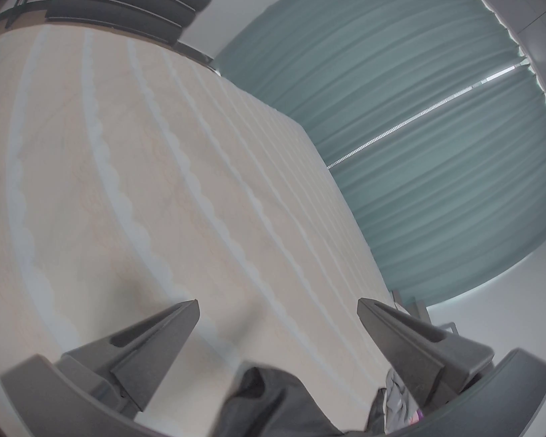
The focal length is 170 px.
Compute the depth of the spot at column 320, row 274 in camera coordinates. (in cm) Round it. Maybe 30 cm.
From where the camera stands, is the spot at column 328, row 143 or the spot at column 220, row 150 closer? That would be the spot at column 220, row 150.
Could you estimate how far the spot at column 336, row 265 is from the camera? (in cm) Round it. About 39 cm from the camera.
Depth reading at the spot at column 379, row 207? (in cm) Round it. I'd say 123 cm.
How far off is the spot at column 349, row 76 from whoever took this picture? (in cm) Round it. It's roughly 101 cm from the lens.
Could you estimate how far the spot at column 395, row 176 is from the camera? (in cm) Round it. Close to 111 cm.
